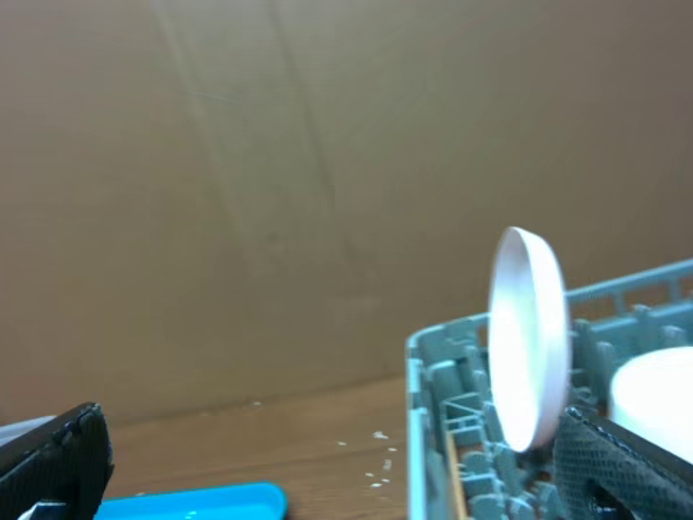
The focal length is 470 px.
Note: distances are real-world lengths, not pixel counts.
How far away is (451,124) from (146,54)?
408 millimetres

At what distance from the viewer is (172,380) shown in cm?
75.0

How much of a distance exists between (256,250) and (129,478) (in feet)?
1.16

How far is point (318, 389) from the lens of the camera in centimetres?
69.7

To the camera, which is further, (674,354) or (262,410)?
(262,410)

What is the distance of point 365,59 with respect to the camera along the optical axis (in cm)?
55.9

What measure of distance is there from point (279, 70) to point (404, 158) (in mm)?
192

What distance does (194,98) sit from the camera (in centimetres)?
61.2

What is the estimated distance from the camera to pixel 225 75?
1.956ft

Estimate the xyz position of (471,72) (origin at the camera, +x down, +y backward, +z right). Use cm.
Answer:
(-21.5, -54.1, 14.3)

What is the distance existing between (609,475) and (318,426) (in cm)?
55.8

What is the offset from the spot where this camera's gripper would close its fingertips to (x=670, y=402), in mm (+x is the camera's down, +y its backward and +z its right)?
(55, -205, 208)

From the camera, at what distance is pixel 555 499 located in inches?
13.29

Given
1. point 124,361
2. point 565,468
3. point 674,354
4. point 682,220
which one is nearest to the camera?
point 565,468

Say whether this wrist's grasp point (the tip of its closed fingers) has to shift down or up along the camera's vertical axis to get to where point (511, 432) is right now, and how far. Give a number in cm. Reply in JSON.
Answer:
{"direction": "down", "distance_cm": 10.7}

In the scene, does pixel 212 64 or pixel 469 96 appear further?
pixel 212 64

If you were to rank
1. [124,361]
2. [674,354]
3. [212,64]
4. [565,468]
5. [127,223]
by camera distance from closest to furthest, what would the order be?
[565,468] → [674,354] → [212,64] → [127,223] → [124,361]

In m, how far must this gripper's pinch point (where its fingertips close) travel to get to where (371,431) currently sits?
0.49

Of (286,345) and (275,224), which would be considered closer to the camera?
(275,224)

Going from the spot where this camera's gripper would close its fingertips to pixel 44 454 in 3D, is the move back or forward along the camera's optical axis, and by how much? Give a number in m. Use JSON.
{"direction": "back", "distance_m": 0.022}

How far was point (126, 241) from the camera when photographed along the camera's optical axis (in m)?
0.69

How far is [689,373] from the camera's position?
1.040ft

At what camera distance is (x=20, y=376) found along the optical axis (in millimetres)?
821

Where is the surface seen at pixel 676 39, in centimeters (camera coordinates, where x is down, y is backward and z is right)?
(-23.0, -49.5, 34.4)

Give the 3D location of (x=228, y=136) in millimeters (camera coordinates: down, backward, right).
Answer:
(-164, -618, -157)

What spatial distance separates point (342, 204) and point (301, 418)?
0.29m

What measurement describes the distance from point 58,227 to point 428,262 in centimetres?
56.7
